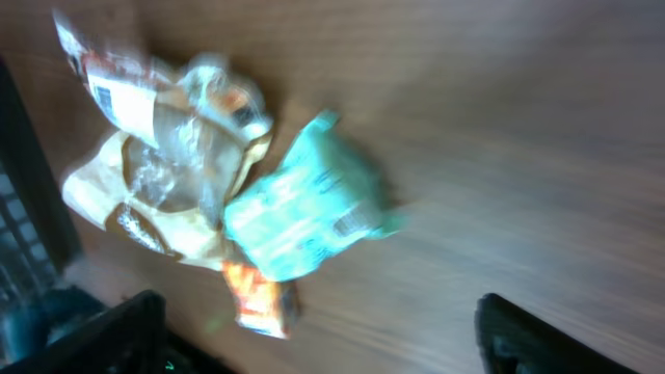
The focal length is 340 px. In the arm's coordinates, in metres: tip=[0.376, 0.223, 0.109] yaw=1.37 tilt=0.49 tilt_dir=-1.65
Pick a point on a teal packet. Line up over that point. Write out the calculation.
Teal packet: at (313, 207)
Spot straight below the gripper: (428, 163)
Error right in the image: about -0.061 m
Error up in the image: about -0.033 m
Image right, in the arm's axes = (cos(yaw), sin(yaw)) = (cos(1.37), sin(1.37)) = (0.199, 0.980)
Image up, in the arm's axes = (-sin(yaw), cos(yaw)) = (-0.980, 0.199)
Move = error right * image right + error up * image up = -0.061 * (0.199, 0.980) + (-0.033) * (-0.980, 0.199) = (0.020, -0.066) m
Target = tip + move = (0.376, 0.223) + (0.020, -0.066) = (0.396, 0.157) m
Distance to move = sqrt(0.020^2 + (-0.066)^2) = 0.069 m
Lined up already (within 0.02 m)? 0.069 >= 0.02, so no
